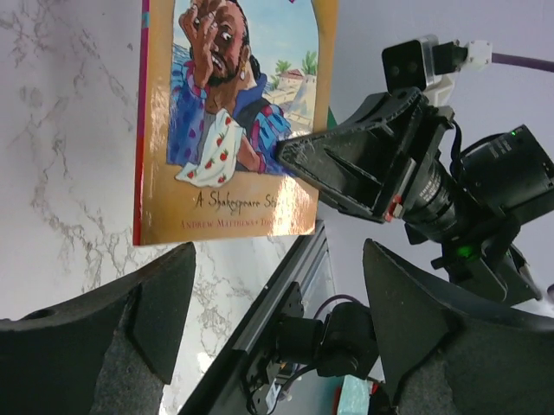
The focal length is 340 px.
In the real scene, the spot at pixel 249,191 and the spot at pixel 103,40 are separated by 16.8 cm, point to point.
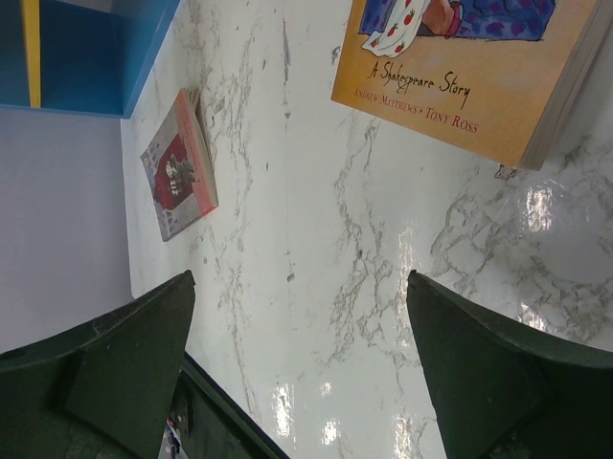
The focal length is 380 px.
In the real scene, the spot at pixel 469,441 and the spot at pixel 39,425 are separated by 9.4 cm, point to point.
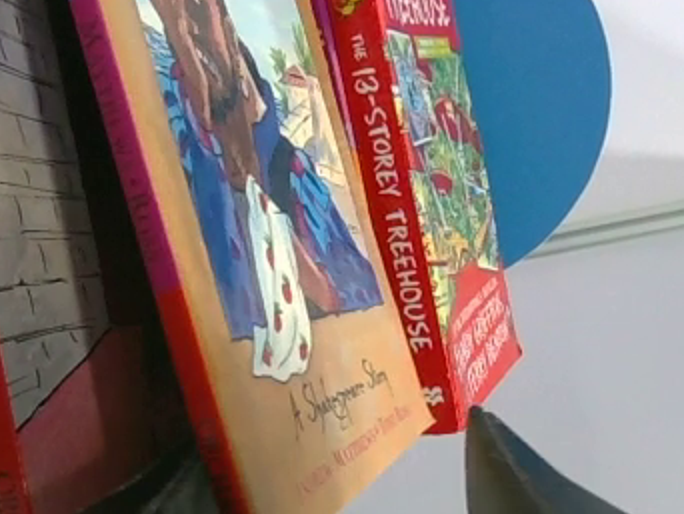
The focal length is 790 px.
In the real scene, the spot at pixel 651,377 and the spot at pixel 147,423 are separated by 90.5 cm, point to point.
